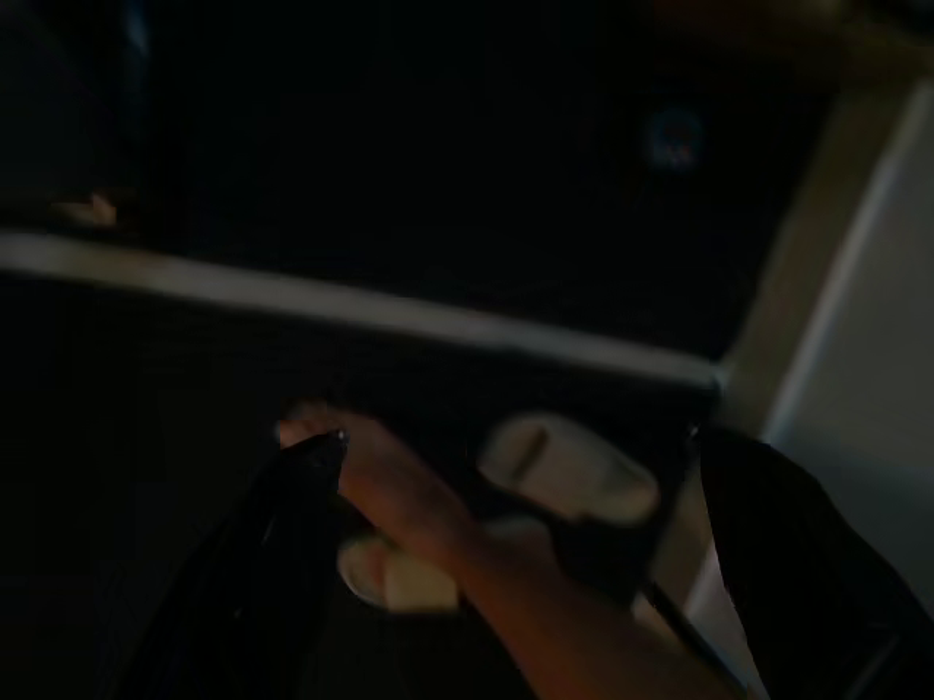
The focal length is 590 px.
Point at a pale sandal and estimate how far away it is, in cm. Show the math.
Pixel: (564, 474)
Opposite edges: (550, 515), (592, 432)
Apparent size = sqrt((592 - 550)^2 + (515 - 432)^2) = 93 px
True size ≈ 9.9 cm
Distance = focal length * true size / apparent size = 590 * 9.9 / 93 = 62.8 cm
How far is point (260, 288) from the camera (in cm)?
53.3
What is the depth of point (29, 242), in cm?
48.2
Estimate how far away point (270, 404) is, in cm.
56.4
